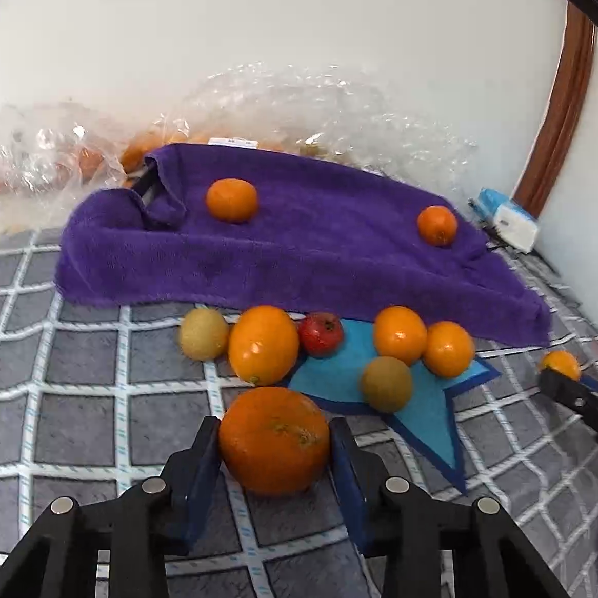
Find the distance between the large round orange near (275, 441) and the camera. -> Approximately 9.7 cm.
Find the distance between the purple cloth and the camera. -> Approximately 23.9 cm.
Estimate the large round orange near (275, 441)'s real width, not how big it looks in the image. -> Approximately 3.8 cm.
